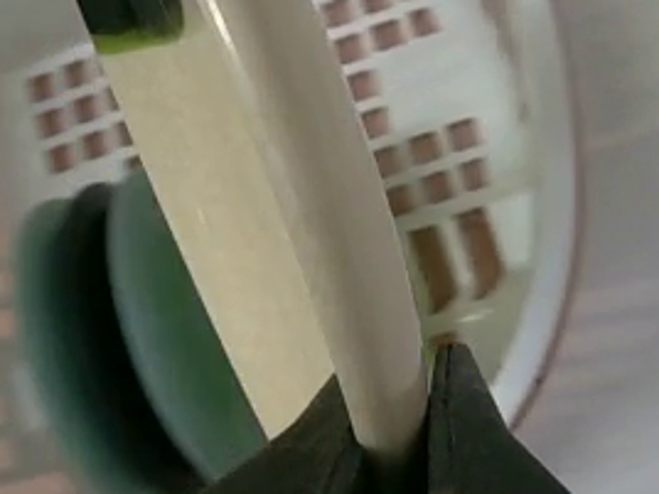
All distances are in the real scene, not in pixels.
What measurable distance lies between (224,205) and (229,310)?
2.5 centimetres

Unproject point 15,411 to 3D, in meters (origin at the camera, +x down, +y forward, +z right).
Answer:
(0.083, 0.505, -0.156)

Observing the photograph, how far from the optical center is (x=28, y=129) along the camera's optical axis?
0.573m

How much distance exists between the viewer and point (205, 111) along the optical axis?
18.4 cm

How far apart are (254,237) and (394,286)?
0.072m

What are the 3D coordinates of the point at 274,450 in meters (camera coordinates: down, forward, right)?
(0.021, 0.100, -0.005)

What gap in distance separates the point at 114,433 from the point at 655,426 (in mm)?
259

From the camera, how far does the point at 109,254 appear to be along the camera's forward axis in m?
0.395

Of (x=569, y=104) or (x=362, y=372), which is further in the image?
(x=569, y=104)

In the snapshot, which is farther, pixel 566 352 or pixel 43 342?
pixel 566 352

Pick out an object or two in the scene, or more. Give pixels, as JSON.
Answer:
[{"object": "cream plate", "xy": [220, 131]}]

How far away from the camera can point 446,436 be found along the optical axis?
0.341 feet

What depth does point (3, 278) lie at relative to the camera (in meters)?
0.538

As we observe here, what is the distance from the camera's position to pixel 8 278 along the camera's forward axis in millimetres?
542

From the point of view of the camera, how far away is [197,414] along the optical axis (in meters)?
0.390

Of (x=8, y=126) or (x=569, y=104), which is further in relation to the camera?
(x=8, y=126)

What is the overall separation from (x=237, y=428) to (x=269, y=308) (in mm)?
222

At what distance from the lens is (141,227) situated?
396mm
